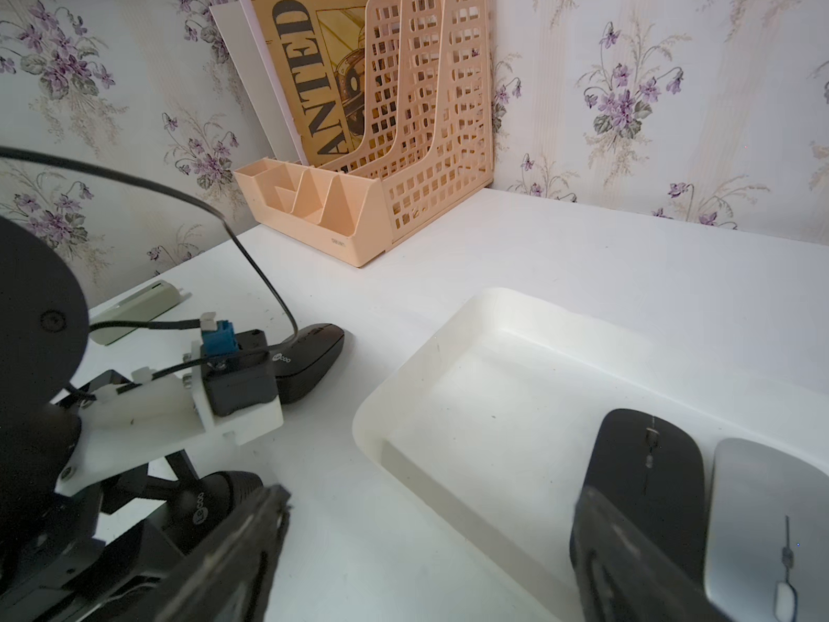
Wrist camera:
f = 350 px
**Question:** Relative to my fingertips, how far to the side is the storage box at pixel (455, 330) in cm? Reply in plain English.
**Answer:** Compared with the fingertips, the storage box at pixel (455, 330) sits off to the side by 3.2 cm right.

**Question:** From the tips of the fingers, how far forward along the approach axis is the storage box at pixel (455, 330) in cm? Reply in plain English.
**Answer:** To be level with the storage box at pixel (455, 330), the gripper must still advance 21.4 cm.

